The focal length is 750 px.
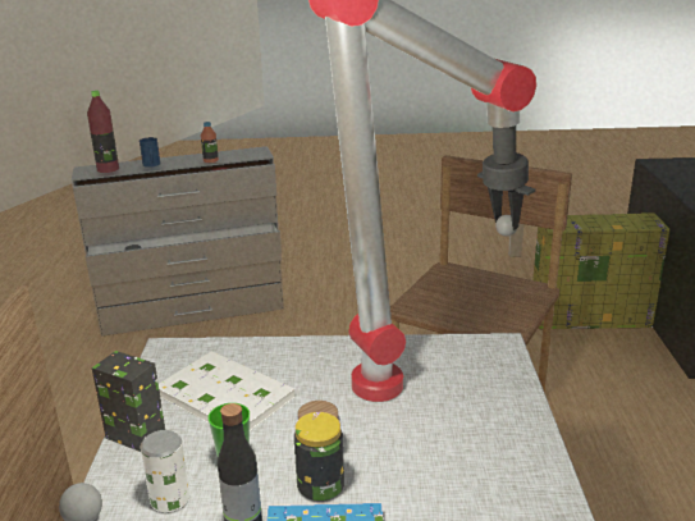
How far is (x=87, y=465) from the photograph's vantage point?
2.419m

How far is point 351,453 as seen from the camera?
134.1 cm

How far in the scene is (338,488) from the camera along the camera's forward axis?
4.057ft

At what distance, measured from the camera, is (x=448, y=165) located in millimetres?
2505

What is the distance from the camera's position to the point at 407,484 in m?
1.270

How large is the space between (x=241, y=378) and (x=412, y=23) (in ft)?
2.509

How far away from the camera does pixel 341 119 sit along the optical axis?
1.241 metres

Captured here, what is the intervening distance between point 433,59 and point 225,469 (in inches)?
28.88

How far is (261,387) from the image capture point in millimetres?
1492

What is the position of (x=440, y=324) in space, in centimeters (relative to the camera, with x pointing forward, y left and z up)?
(228.9, -28.1, -19.4)

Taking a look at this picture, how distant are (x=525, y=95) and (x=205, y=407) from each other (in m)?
0.826

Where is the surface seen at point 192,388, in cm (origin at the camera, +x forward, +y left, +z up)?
(149.1, 31.1, -25.6)

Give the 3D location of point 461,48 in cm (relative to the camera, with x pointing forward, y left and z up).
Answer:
(126.4, -19.0, 35.5)

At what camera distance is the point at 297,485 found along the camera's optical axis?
125.0cm

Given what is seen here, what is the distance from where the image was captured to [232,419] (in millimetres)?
1073
